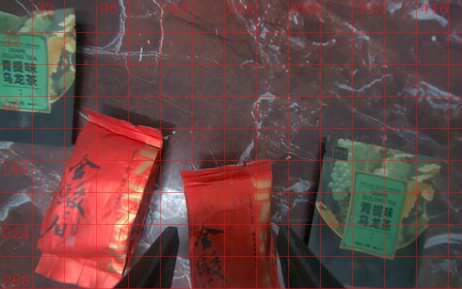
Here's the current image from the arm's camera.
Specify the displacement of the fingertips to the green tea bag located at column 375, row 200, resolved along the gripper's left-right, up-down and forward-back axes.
Right 10.0 cm, then up 0.7 cm, then forward 2.0 cm

